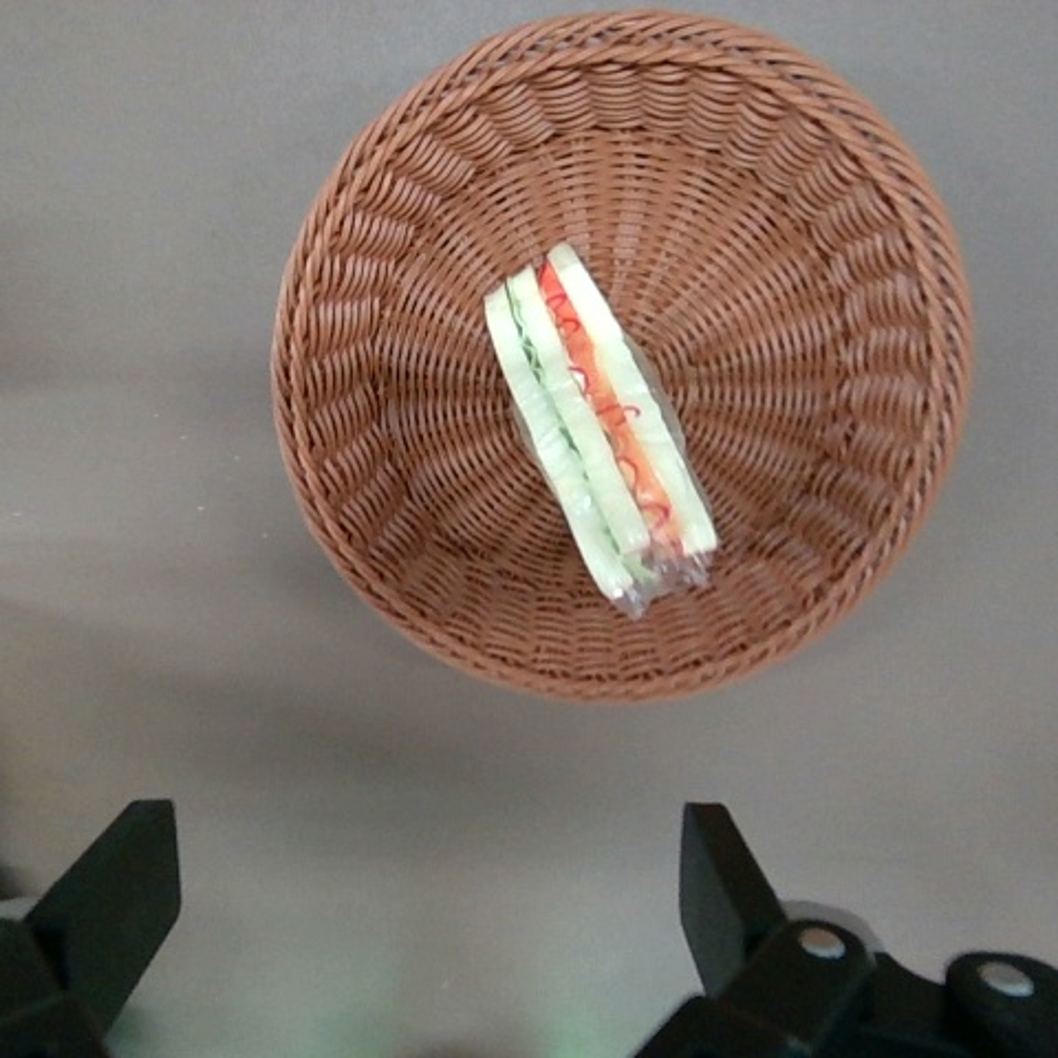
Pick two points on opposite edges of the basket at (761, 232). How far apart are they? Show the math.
True span ~ 28.5 cm
Edges: (274, 358), (968, 358)
Apparent span = 968 - 274 = 694 px
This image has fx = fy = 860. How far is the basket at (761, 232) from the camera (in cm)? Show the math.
Distance from the camera = focal length * true span / apparent span = 860 * 28.5 / 694 = 35.3 cm
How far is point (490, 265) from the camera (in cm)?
38.1
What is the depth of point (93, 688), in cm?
50.1
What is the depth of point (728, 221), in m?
0.369
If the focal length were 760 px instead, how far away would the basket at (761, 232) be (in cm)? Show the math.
Distance from the camera = focal length * true span / apparent span = 760 * 28.5 / 694 = 31.2 cm
